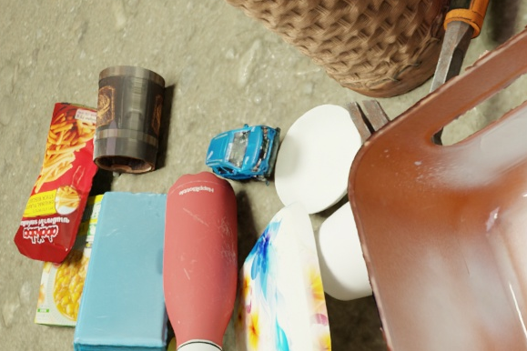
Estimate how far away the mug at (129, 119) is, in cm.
101.4
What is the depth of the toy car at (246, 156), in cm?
83.5
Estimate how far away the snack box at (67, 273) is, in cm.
107.7
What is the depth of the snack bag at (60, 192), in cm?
108.6
